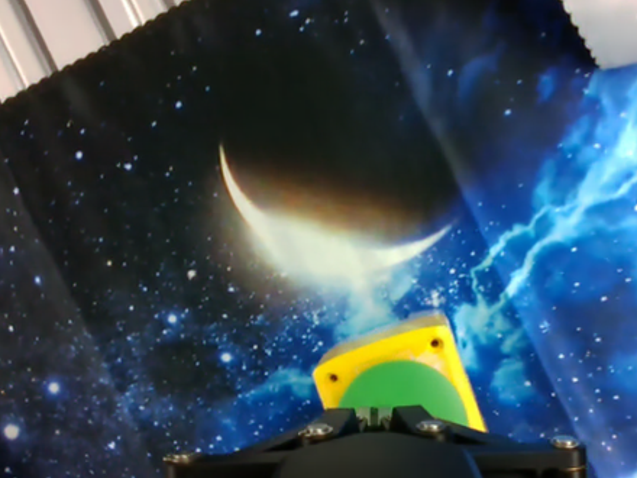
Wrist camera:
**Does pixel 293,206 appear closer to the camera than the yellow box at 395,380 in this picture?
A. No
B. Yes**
A. No

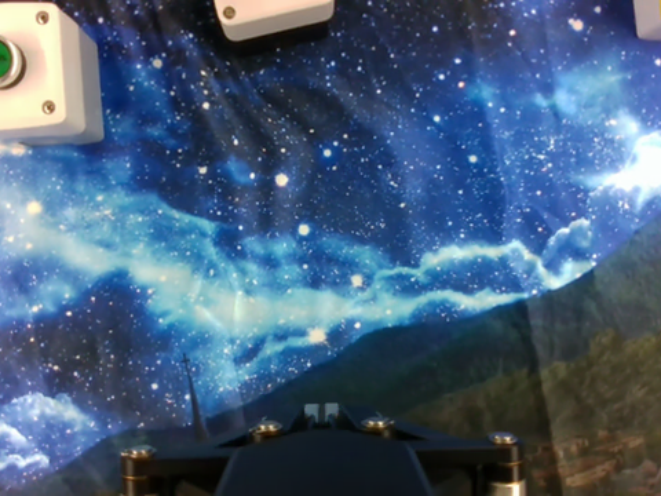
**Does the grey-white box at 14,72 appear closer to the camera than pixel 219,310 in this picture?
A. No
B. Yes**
B. Yes

